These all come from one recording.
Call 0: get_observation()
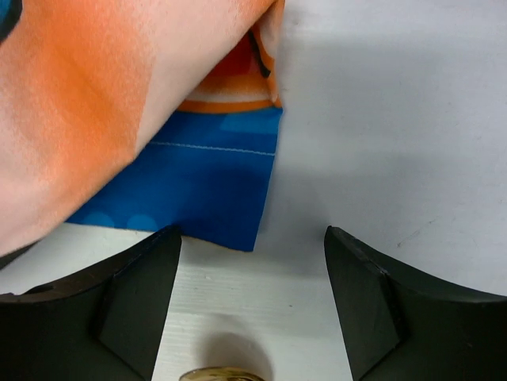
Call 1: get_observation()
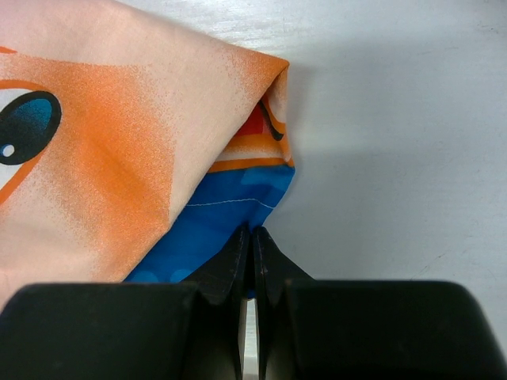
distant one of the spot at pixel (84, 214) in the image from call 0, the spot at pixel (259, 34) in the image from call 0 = the spot at pixel (84, 214) in the image from call 0
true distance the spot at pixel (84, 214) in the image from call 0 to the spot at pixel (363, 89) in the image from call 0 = 140 millimeters
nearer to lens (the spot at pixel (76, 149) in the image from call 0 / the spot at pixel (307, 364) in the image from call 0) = the spot at pixel (76, 149) in the image from call 0
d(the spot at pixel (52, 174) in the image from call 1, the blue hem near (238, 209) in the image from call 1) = 88 millimeters
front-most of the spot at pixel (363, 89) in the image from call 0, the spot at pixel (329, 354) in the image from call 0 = the spot at pixel (363, 89) in the image from call 0
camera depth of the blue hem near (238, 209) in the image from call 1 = 145 millimeters
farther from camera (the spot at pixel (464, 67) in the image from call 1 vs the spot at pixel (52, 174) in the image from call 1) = the spot at pixel (52, 174) in the image from call 1
